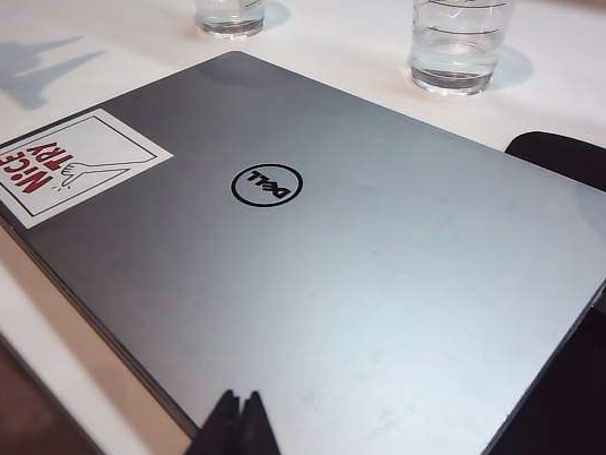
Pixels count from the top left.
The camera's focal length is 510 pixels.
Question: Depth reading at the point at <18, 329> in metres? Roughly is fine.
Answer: The depth is 0.24 metres.

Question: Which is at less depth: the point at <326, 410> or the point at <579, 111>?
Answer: The point at <326, 410> is closer to the camera.

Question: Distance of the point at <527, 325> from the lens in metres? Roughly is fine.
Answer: Depth: 0.21 metres.

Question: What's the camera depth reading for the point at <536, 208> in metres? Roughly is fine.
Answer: Somewhere near 0.26 metres.

